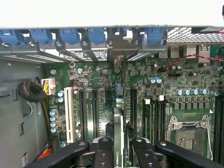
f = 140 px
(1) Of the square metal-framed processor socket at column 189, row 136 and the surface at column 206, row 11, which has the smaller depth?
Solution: The surface at column 206, row 11 is nearer.
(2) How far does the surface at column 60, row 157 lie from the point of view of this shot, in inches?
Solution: It's 3.2 inches away.
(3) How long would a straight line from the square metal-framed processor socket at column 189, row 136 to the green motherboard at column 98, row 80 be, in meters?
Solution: About 0.180 meters apart.
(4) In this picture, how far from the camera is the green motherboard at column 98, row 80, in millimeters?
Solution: The green motherboard at column 98, row 80 sits about 219 millimeters away.
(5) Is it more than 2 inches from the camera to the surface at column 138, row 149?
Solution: Yes
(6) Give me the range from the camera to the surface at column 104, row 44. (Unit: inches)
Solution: 4.3 inches.
